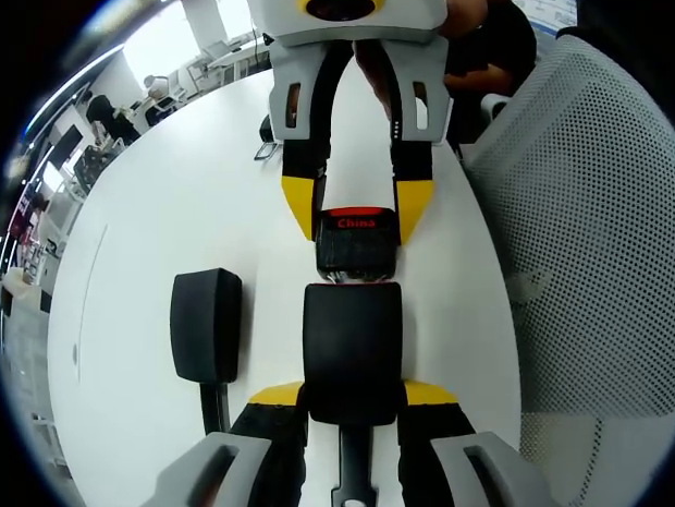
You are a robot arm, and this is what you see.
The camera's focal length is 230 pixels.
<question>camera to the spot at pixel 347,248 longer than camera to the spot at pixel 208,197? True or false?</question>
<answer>False</answer>
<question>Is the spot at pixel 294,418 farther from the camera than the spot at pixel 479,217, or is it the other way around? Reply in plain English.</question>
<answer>The spot at pixel 479,217 is deeper.</answer>
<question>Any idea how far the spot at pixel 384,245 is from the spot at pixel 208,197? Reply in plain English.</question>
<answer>About 0.191 meters, straight-line.</answer>
